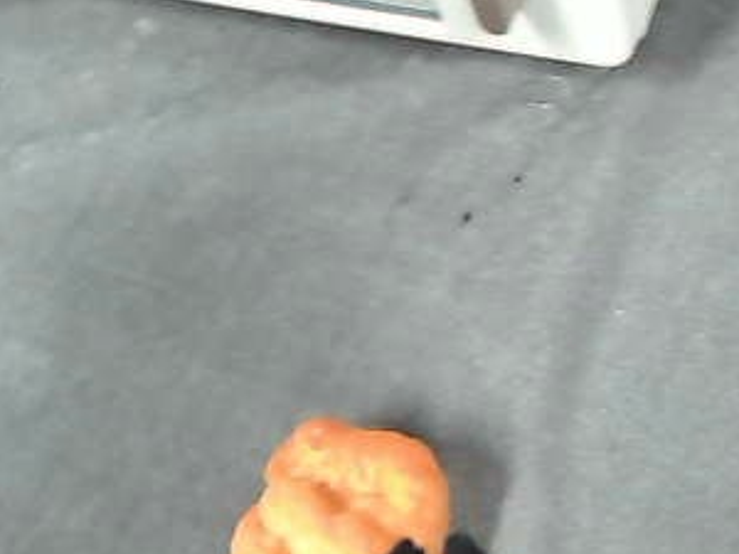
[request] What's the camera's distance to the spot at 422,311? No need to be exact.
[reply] 364 mm
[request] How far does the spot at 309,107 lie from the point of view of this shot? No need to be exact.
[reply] 415 mm
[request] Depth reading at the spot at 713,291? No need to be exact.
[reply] 337 mm
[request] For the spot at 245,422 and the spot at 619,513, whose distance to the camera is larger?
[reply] The spot at 245,422
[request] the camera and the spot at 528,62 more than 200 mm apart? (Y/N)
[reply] Y
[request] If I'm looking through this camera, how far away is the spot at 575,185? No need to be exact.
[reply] 367 mm
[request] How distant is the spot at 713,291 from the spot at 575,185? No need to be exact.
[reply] 59 mm
